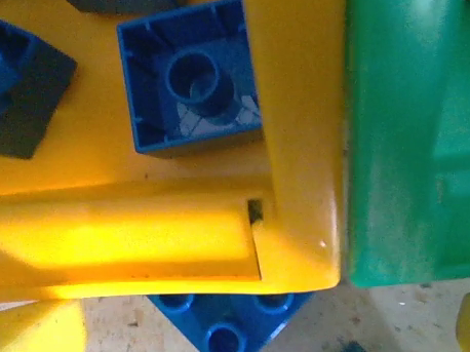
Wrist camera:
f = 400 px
| the blue lego seen at (x=186, y=57) depth from viewpoint | 9cm |
| the blue lego seen at (x=186, y=57) offset left or right | Left by 2cm |
